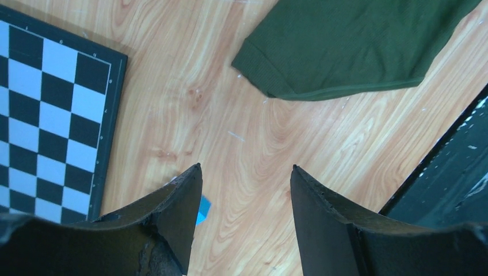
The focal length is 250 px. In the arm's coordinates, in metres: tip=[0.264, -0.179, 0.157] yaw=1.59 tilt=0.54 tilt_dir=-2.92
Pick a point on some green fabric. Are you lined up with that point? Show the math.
Green fabric: pixel (329, 49)
Going straight down, the gripper lands at: (261, 111)
Error right in the picture ~ 0.066 m
Error up in the picture ~ 0.070 m
Picture right, in the arm's axes = (cos(yaw), sin(yaw)) = (cos(1.59), sin(1.59)) = (-0.019, 1.000)
Picture up, in the arm's axes = (-sin(yaw), cos(yaw)) = (-1.000, -0.019)
Move = error right * picture right + error up * picture up = 0.066 * (-0.019, 1.000) + 0.070 * (-1.000, -0.019) = (-0.071, 0.065) m
Goal = tip + move = (0.264, -0.179) + (-0.071, 0.065) = (0.193, -0.114) m
Length of the move = sqrt((-0.071)**2 + 0.065**2) = 0.096 m
Lined up (within 0.02 m)? 0.096 >= 0.02, so no
